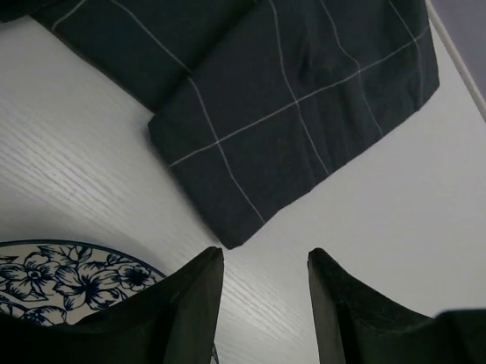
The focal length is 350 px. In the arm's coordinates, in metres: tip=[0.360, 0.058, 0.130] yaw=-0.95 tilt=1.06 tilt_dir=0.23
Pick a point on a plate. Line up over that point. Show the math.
Plate: pixel (51, 281)
Where the gripper would land: (178, 244)
Error right in the image ≈ -0.078 m
Error up in the image ≈ -0.019 m
Image right, in the arm's axes = (cos(yaw), sin(yaw)) = (cos(-0.95), sin(-0.95)) = (0.582, -0.813)
Image up, in the arm's axes = (-sin(yaw), cos(yaw)) = (0.813, 0.582)
Move = error right × image right + error up × image up = -0.078 × (0.582, -0.813) + (-0.019) × (0.813, 0.582) = (-0.061, 0.052) m
Goal = tip + move = (0.360, 0.058) + (-0.061, 0.052) = (0.299, 0.110) m
Length of the move = √((-0.061)² + 0.052²) = 0.080 m
Already lined up (within 0.02 m)? 0.080 ≥ 0.02, so no
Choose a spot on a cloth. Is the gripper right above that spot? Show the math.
Cloth: pixel (268, 92)
Where the gripper would land: (178, 244)
Error right in the image ≈ 0.068 m
Error up in the image ≈ 0.122 m
Image right, in the arm's axes = (cos(yaw), sin(yaw)) = (cos(-0.95), sin(-0.95)) = (0.582, -0.813)
Image up, in the arm's axes = (-sin(yaw), cos(yaw)) = (0.813, 0.582)
Move = error right × image right + error up × image up = 0.068 × (0.582, -0.813) + 0.122 × (0.813, 0.582) = (0.139, 0.016) m
Goal = tip + move = (0.360, 0.058) + (0.139, 0.016) = (0.499, 0.074) m
Length of the move = √(0.139² + 0.016²) = 0.140 m
Lined up (within 0.02 m)? 0.140 ≥ 0.02, so no
